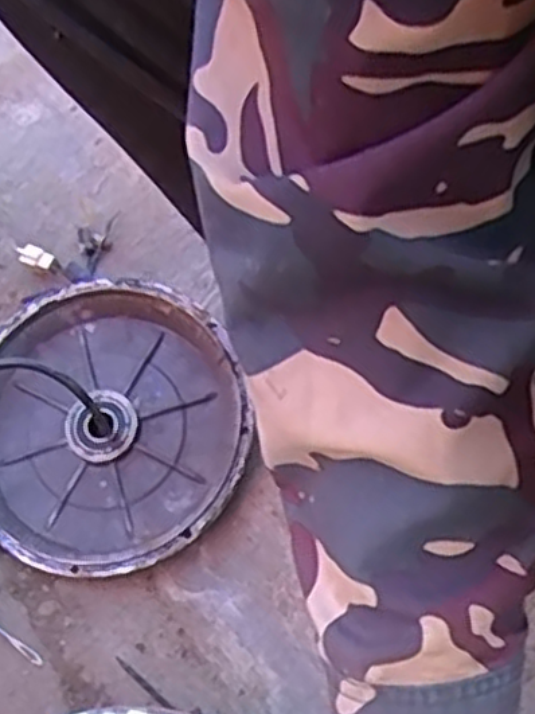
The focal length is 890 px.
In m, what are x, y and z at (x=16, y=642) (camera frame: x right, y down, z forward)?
(-0.168, 0.191, 0.560)

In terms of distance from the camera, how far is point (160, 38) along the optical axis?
37.5cm

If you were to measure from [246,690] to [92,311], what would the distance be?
0.981 feet

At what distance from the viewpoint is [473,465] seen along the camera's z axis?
307 mm

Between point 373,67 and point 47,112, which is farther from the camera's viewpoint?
point 47,112

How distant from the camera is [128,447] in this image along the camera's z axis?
0.623 meters

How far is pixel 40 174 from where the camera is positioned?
2.803 ft

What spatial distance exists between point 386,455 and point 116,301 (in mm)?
385

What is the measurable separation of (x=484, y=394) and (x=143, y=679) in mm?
342

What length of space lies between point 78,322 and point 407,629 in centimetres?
42.0

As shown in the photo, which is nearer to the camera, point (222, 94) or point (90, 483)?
point (222, 94)

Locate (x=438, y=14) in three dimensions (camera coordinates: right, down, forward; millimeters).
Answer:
(45, -92, 265)

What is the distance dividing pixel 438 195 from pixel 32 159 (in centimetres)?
66.6

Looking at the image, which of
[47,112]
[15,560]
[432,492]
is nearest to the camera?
[432,492]

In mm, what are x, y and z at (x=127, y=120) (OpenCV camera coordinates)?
(-72, -115, 454)

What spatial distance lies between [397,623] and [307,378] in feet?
0.310

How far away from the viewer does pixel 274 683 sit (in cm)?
53.1

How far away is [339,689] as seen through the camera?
1.111 feet

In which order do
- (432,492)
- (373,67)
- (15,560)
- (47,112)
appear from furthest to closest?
(47,112)
(15,560)
(432,492)
(373,67)

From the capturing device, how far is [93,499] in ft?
2.016

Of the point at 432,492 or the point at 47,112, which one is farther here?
the point at 47,112

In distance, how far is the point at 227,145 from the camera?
1.029 ft

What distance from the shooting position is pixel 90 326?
66.8 centimetres
